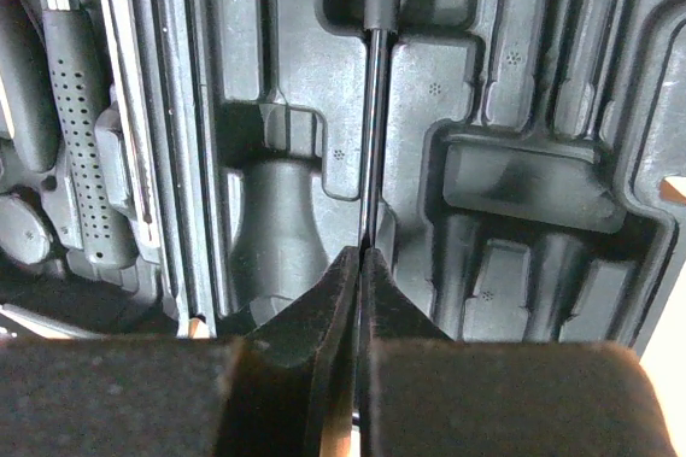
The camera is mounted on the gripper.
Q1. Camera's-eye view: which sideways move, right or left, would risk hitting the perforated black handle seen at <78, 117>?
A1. left

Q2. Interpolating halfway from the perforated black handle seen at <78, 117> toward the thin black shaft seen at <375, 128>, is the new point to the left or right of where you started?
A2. right

